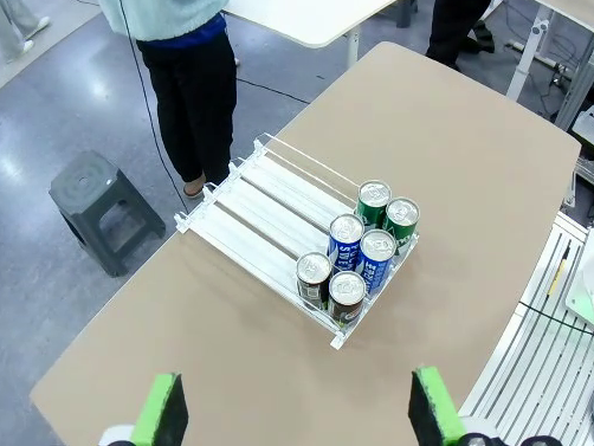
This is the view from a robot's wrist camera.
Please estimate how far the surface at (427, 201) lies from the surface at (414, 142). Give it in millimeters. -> 152
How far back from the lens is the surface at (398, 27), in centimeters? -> 266.4
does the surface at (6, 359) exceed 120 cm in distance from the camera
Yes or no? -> Yes
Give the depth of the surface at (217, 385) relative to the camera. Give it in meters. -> 0.642
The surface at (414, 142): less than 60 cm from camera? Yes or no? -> No
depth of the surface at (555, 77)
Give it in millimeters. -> 2333
